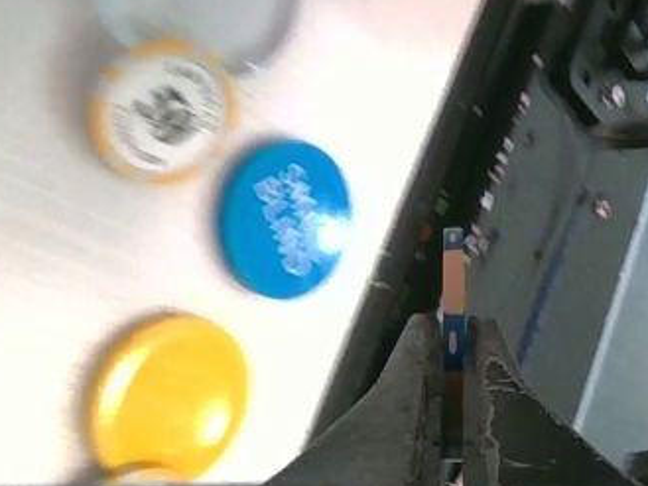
Camera-wise, the spot at <481, 183> or the spot at <270, 28>, which is closer? spot at <270, 28>
Find the distance between the spot at <481, 183> and the spot at <270, 28>. I need it in millimeters. Just the number. 124
Is the spot at <418, 453> or the spot at <257, 305> the nearer one? spot at <418, 453>
What is the distance between the spot at <601, 388> and the spot at <418, 453>, measured point to point? I need it in millimeters. Just the number. 365
Where along the depth axis is the spot at <329, 260>, counting from the camera? I need it in millimeters. Just the number. 283
